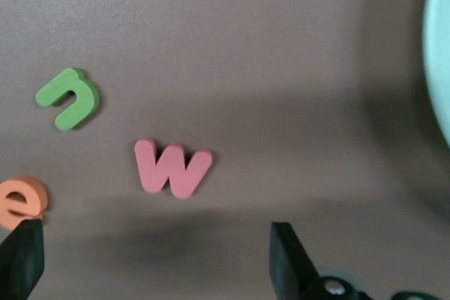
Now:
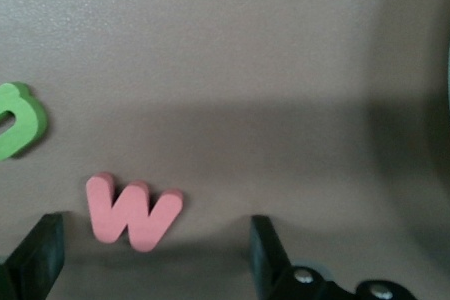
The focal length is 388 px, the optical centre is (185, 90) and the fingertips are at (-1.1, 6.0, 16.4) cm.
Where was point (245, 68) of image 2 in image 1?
[258, 48]
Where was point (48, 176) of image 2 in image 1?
[103, 142]
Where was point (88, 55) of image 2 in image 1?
[130, 43]
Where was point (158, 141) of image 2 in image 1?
[190, 111]
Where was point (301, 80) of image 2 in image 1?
[305, 58]
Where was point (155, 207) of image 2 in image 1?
[190, 163]
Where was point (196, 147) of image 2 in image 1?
[221, 115]
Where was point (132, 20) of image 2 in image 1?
[165, 13]
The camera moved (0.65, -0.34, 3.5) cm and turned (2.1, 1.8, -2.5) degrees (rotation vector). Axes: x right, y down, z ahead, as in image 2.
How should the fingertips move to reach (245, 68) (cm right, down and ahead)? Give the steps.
In image 1: (258, 48)
Lens distortion: small
Corrected for the turn = (258, 48) rotated by (-2.1, -1.8, 2.5) degrees = (247, 65)
Disparity in y = 65 - 68 = -3 px, too small to triangulate
Estimated depth ≈ 14.5 cm
Right of the camera = (x - centre x) · depth / focal length = (245 - 185) · 14.5 / 388 = 2.2 cm
Down from the camera = (y - centre y) · depth / focal length = (68 - 90) · 14.5 / 388 = -0.8 cm
Offset = (right, down, depth) - fingertips = (2.2, -0.8, 14.5) - (-1.1, 6.0, 16.4) = (3.3, -6.8, -1.9) cm
Is that point where the fingertips would close? no
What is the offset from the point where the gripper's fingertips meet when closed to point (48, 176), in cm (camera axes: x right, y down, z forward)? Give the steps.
In image 1: (103, 142)
Lens distortion: small
Corrected for the turn = (103, 142) rotated by (-2.1, -1.8, 2.5) degrees = (87, 153)
Disparity in x = 87 - 48 = 39 px
Pixels from centre = 87 - 185 = -98 px
Depth = (focal length · move right - pixels from centre · move ahead) / disparity = (388 · 0.65 - (-98) · 3.5) / 39 = (252.2 - (-343)) / 39 = 595.2 / 39 = 15.3 cm
Right of the camera = (x - centre x) · depth / focal length = (48 - 185) · 15.3 / 388 = -5.4 cm
Down from the camera = (y - centre y) · depth / focal length = (176 - 90) · 15.3 / 388 = 3.4 cm
Offset = (right, down, depth) - fingertips = (-5.4, 3.4, 15.3) - (-1.1, 6.0, 16.4) = (-4.3, -2.6, -1.1) cm
Is that point where the fingertips would close? no
